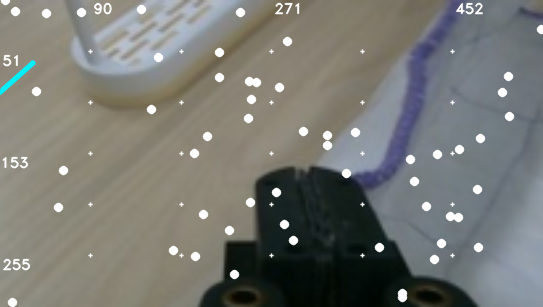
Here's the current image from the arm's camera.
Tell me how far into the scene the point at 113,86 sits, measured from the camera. 28.4 cm
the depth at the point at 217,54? 31.7 cm
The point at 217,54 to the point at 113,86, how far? 6.6 cm
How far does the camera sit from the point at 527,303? 20.4 cm
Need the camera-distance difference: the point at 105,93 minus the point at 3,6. -9.0 cm
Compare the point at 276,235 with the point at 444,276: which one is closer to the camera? The point at 276,235
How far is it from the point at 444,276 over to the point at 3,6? 34.7 cm
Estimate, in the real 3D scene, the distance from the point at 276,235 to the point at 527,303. 16.3 cm
